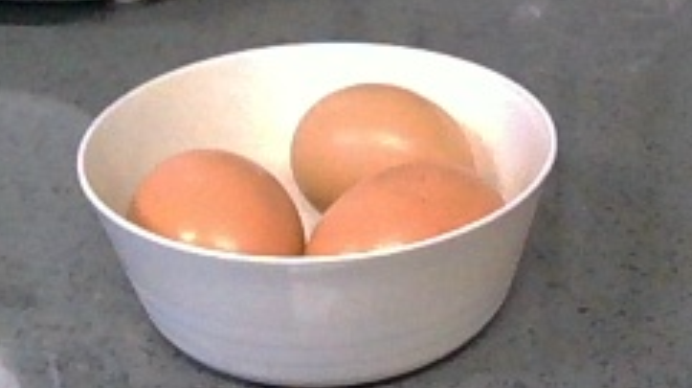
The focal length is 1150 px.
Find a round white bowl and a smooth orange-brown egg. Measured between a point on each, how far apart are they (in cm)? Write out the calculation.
Round white bowl: at (363, 317), depth ≈ 25.4 cm
Smooth orange-brown egg: at (211, 196), depth ≈ 27.0 cm
Offset in the image plane ≈ 4.6 cm
Depth offset = 27.0 - 25.4 = 1.6 cm
Distance = √(offset in the image plane² + depth offset²) = √(4.6² + 1.6²) = 4.9 cm
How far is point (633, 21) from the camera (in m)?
0.493
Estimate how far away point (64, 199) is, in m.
0.353
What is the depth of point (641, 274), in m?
0.323
